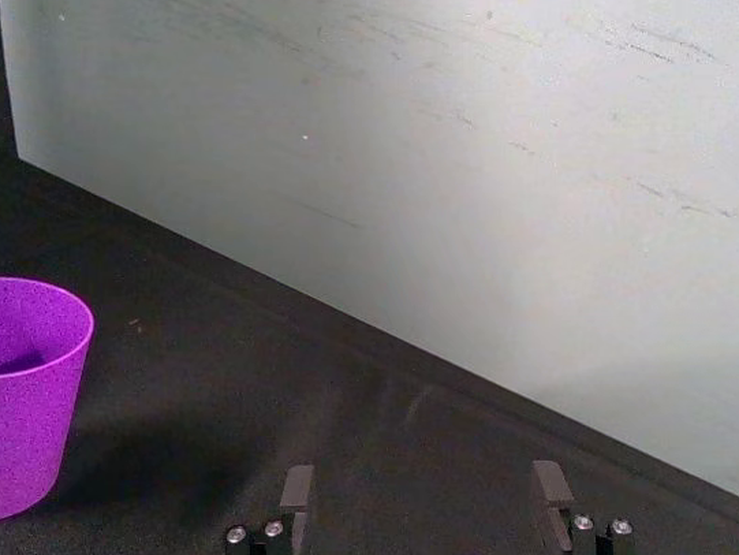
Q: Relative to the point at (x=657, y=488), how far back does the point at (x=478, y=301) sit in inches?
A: 14.5 inches
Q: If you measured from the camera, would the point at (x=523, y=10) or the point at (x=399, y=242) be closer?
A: the point at (x=523, y=10)
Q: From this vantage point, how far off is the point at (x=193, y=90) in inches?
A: 29.9 inches
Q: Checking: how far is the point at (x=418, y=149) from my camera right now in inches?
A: 26.7 inches
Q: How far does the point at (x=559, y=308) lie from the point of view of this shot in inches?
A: 27.0 inches
